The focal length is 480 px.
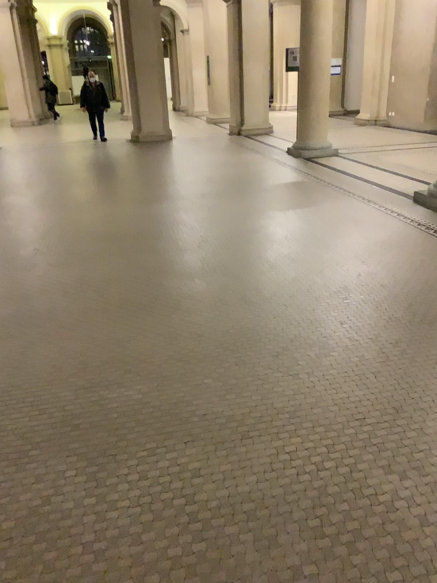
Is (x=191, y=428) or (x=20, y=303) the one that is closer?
(x=191, y=428)

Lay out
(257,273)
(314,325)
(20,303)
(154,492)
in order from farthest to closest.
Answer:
(257,273) → (20,303) → (314,325) → (154,492)

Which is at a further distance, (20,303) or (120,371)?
(20,303)

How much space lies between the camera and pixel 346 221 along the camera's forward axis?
4.88 metres

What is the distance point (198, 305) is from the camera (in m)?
3.23

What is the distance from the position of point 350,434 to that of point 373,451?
0.12 meters

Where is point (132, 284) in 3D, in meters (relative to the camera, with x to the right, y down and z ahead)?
(-0.64, 0.00, 3.59)

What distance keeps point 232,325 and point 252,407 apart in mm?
808

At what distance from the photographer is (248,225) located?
474cm

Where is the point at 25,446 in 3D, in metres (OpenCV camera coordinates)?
(-0.81, 0.68, 2.03)

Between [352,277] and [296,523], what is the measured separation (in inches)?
87.1

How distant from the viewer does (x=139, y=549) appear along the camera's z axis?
154cm

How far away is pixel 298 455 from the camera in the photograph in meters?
1.92

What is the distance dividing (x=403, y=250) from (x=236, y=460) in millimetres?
2774

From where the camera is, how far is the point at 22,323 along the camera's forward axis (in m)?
3.10

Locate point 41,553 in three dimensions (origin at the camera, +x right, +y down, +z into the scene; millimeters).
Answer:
(-567, 861, 1553)

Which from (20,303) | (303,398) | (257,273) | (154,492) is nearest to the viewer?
(154,492)

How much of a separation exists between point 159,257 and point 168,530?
8.84ft

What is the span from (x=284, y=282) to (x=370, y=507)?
1999 millimetres

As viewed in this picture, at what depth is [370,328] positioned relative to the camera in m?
2.84

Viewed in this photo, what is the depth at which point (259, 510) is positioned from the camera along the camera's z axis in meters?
1.68

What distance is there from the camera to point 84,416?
2193mm
